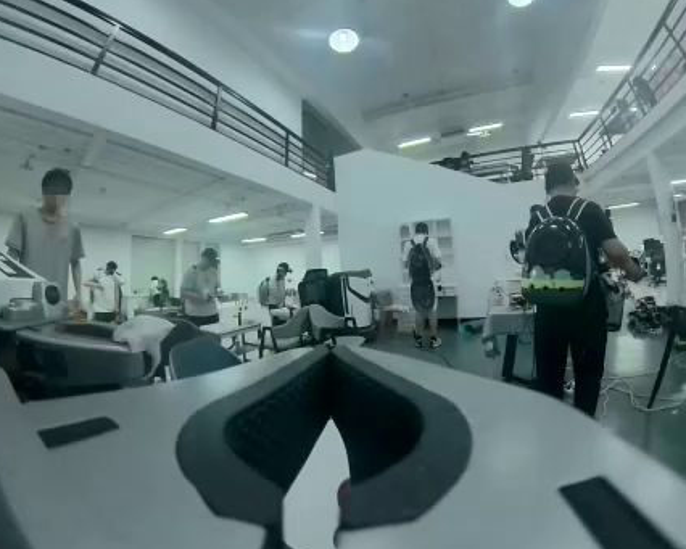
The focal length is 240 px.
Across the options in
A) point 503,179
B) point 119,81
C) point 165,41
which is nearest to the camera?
point 119,81

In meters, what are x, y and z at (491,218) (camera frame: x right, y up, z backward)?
(3.027, 1.033, -4.456)

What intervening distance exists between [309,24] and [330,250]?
607.2cm

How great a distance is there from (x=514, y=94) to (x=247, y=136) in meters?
8.701

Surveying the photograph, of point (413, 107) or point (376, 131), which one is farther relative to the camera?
point (376, 131)

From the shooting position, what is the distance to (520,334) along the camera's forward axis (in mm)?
1705

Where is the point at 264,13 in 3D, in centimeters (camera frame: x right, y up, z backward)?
(-153.3, 516.5, -303.1)

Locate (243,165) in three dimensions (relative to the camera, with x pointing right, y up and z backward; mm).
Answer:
(-1550, 1671, -3351)

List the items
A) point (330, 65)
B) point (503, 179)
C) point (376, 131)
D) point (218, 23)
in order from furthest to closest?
point (376, 131)
point (503, 179)
point (330, 65)
point (218, 23)

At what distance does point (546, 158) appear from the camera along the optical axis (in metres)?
5.357

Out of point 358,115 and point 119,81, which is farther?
point 358,115

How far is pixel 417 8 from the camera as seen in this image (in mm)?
3263

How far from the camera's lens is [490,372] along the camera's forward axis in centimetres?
257.5

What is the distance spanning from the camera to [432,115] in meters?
7.389

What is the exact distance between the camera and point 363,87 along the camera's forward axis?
18.914 feet

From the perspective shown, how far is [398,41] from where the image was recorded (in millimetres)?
4156

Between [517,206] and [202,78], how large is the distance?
637.6cm

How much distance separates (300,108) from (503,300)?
5.921 metres

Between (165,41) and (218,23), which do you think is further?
(218,23)

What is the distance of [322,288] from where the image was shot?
391.8cm

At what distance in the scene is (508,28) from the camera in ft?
11.404

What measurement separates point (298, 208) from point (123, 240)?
19.107 ft

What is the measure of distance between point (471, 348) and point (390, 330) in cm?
171.7
